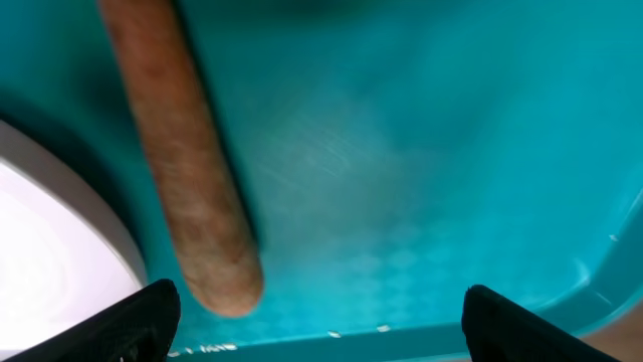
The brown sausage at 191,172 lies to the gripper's left.
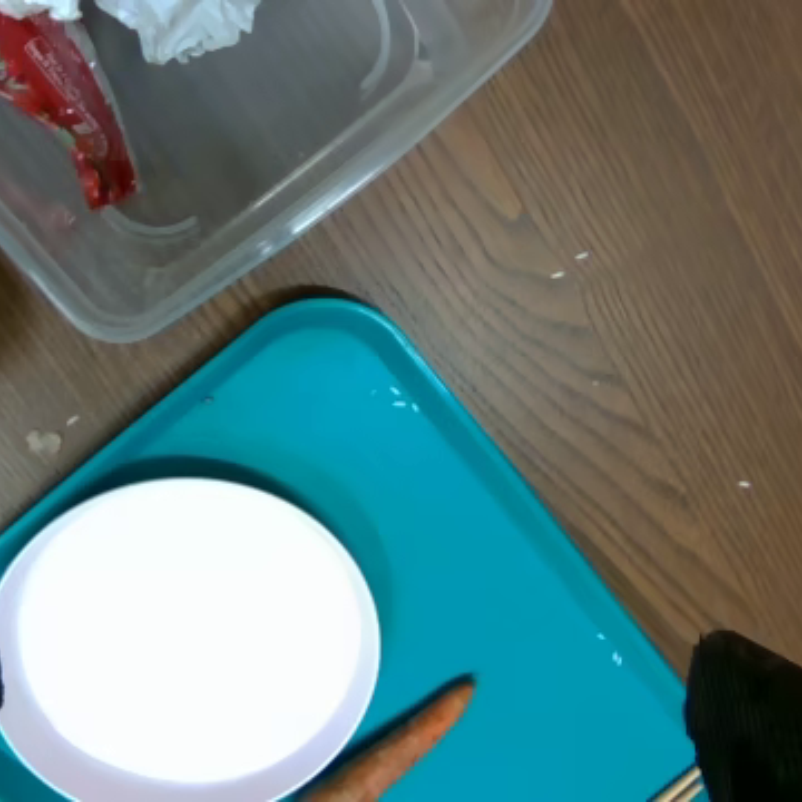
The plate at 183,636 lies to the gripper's left.
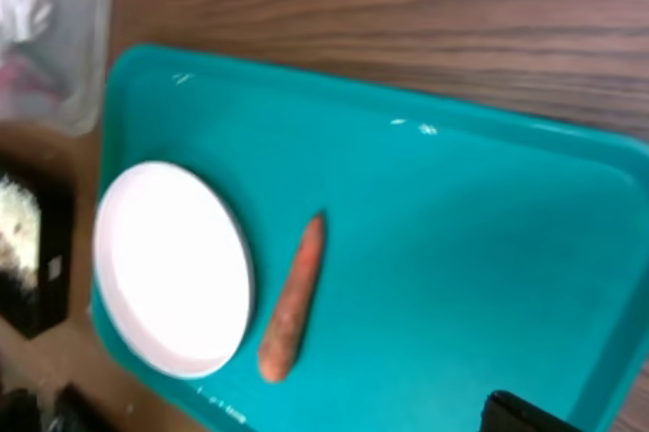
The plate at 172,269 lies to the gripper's left.
